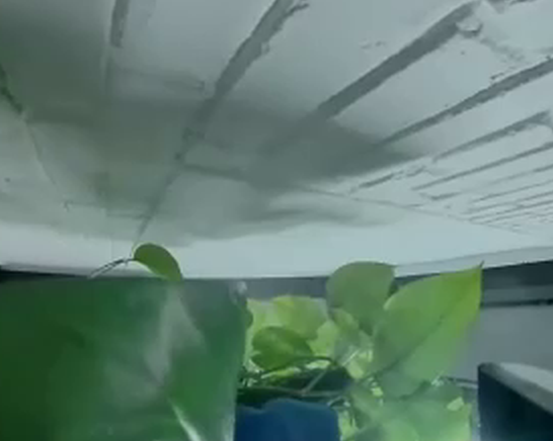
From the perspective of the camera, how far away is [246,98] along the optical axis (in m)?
0.197

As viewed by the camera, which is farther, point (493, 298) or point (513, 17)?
point (493, 298)

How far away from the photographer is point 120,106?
0.206m

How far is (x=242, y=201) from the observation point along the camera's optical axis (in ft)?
1.396

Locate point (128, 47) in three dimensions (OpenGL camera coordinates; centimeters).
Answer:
(-8.2, 9.0, -15.1)

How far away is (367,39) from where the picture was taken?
138 mm

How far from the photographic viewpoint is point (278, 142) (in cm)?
25.8

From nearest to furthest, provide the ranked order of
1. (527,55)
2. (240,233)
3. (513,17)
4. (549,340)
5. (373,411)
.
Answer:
(513,17), (527,55), (373,411), (240,233), (549,340)

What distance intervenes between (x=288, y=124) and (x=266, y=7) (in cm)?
10.7

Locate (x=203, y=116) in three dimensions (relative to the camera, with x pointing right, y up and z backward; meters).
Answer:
(-0.054, 0.075, -0.220)

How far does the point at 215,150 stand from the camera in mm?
274

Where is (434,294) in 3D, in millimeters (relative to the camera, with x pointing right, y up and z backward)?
(210, -103, -369)

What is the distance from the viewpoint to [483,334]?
72.10 inches

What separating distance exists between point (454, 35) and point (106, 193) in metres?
0.417

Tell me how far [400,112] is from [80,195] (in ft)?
1.360

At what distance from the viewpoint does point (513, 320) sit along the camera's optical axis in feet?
5.429

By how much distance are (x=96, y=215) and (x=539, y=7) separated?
0.603 metres

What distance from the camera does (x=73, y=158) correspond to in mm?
289

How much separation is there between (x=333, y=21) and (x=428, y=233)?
2.203 feet

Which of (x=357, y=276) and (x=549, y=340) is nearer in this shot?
(x=357, y=276)

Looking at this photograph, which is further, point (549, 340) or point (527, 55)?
point (549, 340)

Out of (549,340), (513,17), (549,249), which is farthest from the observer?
(549,340)

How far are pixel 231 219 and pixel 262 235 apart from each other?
6.02 inches
